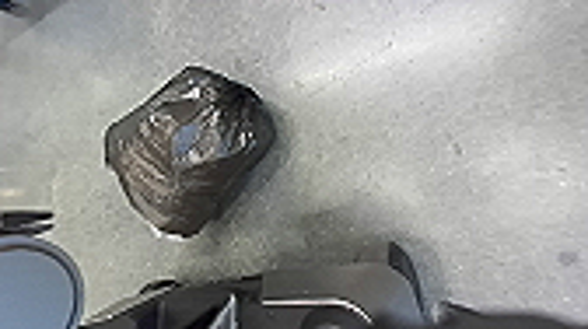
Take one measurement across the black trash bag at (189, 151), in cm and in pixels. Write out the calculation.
Actual span ≈ 31.9 cm
Edges: (131, 196), (257, 100)
Apparent span = √((257 - 131)² + (196 - 100)²) = 158 px
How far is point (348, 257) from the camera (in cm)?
63.4
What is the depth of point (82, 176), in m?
1.10
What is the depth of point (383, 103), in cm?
61.8
